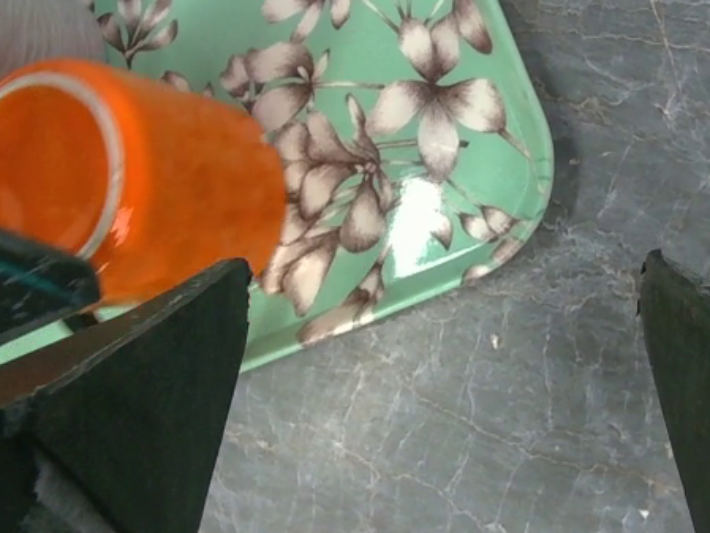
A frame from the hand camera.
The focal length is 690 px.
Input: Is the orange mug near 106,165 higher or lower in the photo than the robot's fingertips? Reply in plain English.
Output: In the photo, the orange mug near 106,165 appears higher than the robot's fingertips.
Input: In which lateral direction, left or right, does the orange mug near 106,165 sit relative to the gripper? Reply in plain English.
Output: Relative to the end effector, the orange mug near 106,165 falls on the left.
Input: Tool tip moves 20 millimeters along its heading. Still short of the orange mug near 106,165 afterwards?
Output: yes
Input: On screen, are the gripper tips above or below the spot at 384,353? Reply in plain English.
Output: The gripper tips appear above the spot at 384,353 in the picture.
